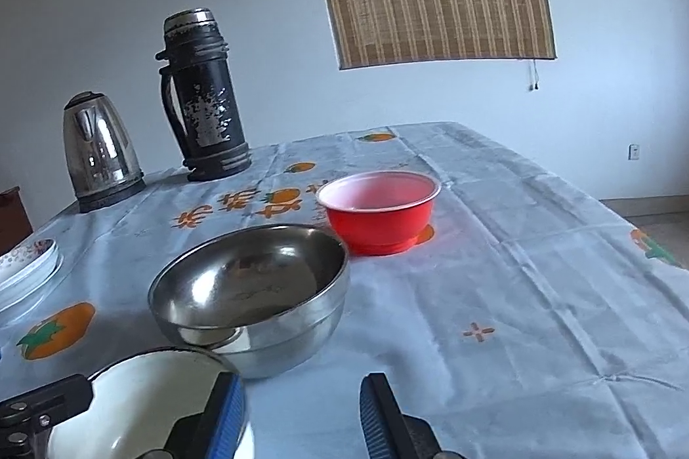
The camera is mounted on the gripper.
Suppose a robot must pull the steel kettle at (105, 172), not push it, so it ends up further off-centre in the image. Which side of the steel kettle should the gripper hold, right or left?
Left.
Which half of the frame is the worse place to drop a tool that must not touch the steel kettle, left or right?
Left.
